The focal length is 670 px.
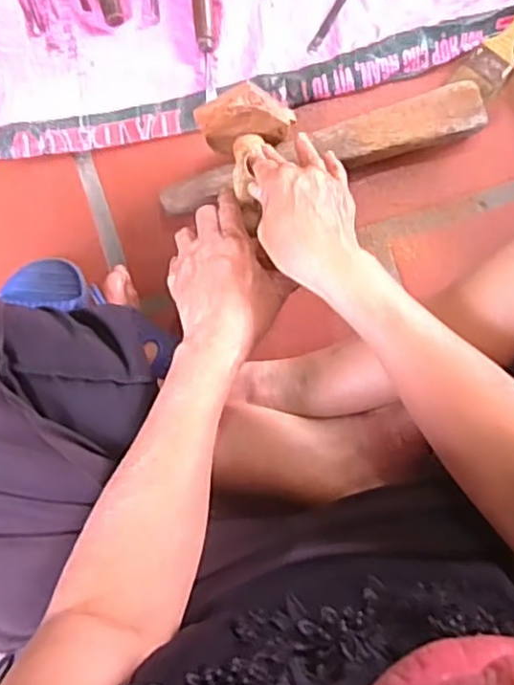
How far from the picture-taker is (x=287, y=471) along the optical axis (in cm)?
57.6

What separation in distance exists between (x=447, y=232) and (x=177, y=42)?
34.2cm

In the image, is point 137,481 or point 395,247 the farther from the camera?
point 395,247

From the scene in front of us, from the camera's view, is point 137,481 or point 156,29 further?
point 156,29

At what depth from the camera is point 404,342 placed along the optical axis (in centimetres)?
47.1

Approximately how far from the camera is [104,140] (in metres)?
0.701

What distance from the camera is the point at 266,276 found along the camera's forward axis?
55.0 centimetres

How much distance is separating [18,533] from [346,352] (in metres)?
0.295

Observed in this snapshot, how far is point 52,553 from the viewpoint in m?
0.488

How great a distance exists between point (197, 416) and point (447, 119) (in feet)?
1.296

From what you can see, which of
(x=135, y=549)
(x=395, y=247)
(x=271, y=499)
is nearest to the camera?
(x=135, y=549)

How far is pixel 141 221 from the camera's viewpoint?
696 mm

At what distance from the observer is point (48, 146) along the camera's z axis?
0.702 meters

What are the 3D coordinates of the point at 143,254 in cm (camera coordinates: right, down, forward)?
(-11.2, -8.8, 69.2)

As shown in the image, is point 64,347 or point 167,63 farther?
point 167,63

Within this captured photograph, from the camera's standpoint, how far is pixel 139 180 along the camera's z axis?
2.292ft

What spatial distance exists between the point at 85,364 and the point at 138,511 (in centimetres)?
12.1

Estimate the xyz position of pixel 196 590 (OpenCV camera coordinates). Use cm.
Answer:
(-4.2, 17.8, 48.7)

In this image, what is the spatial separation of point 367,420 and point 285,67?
37.8 cm

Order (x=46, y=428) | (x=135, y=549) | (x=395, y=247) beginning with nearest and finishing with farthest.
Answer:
(x=135, y=549) < (x=46, y=428) < (x=395, y=247)

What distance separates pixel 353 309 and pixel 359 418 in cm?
14.0

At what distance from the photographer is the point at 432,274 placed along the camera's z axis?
2.238ft

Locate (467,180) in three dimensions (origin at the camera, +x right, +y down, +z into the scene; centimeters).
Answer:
(22.0, -16.9, 68.8)
